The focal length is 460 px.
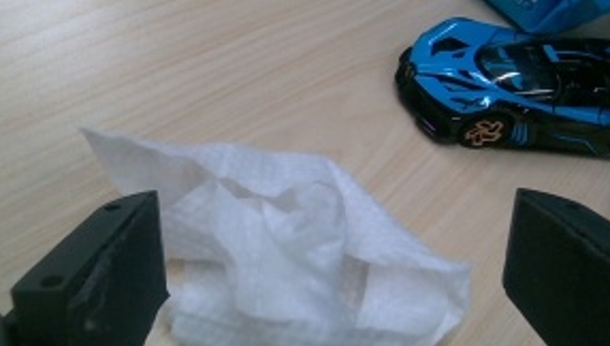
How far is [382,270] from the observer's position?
15.5cm

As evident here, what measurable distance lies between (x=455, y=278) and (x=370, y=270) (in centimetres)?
2.6

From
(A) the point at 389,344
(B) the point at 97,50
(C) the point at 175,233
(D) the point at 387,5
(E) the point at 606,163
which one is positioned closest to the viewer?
(A) the point at 389,344

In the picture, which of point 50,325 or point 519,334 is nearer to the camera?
point 50,325

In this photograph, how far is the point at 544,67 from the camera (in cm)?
22.7

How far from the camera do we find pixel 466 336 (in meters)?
0.163

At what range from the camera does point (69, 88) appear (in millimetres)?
189

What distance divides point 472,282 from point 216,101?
129 millimetres

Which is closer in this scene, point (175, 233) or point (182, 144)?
point (175, 233)

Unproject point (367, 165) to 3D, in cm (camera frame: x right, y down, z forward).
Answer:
(2.7, -0.3, 20.0)

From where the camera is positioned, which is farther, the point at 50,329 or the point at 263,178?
the point at 263,178

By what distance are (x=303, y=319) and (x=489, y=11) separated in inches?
10.22

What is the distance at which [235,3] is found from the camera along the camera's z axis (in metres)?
0.248

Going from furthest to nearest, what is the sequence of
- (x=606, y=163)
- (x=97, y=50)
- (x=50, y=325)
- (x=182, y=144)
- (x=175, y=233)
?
(x=606, y=163) > (x=97, y=50) > (x=182, y=144) > (x=175, y=233) > (x=50, y=325)

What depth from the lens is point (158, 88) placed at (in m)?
0.200

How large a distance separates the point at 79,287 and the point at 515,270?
8.3cm

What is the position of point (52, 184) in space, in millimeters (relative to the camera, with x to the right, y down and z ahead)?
(-90, 4, 162)

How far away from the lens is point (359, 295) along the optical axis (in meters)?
0.150

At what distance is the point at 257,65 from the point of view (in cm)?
22.2

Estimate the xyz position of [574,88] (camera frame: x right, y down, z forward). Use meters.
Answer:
(0.125, -0.039, 0.219)

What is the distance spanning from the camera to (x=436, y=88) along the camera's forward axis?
0.699ft

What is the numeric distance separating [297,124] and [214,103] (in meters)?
0.037

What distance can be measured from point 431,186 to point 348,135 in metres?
0.042
